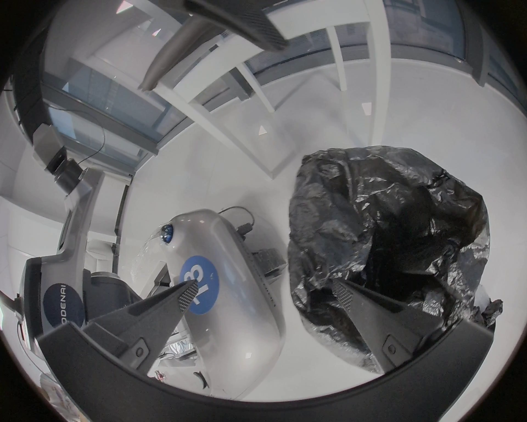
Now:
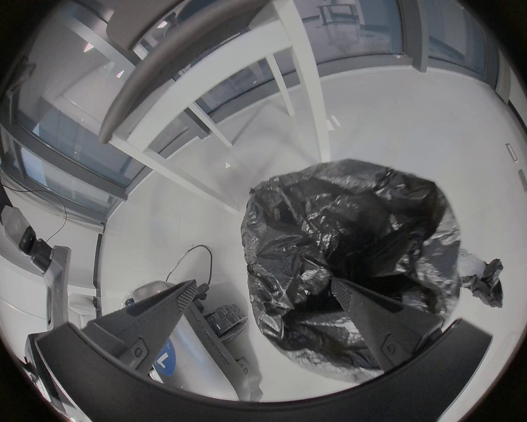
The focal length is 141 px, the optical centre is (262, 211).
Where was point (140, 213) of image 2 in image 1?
[171, 168]
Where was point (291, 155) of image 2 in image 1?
[338, 131]
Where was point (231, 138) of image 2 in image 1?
[274, 103]
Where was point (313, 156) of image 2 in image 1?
[360, 137]
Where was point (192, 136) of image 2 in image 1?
[232, 97]
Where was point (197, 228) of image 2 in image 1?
[227, 189]
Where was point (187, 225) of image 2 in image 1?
[217, 184]
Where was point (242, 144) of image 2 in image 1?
[286, 112]
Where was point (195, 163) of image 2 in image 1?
[233, 124]
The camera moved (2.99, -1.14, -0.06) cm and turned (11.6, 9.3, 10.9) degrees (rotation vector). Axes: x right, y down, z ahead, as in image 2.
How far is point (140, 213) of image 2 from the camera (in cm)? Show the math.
In image 1: (171, 168)
Lens distortion: too large to triangulate
Depth by eye ≈ 91.2 cm
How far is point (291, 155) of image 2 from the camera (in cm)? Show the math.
In image 1: (338, 131)
Lens distortion: too large to triangulate
Depth by eye ≈ 47.7 cm
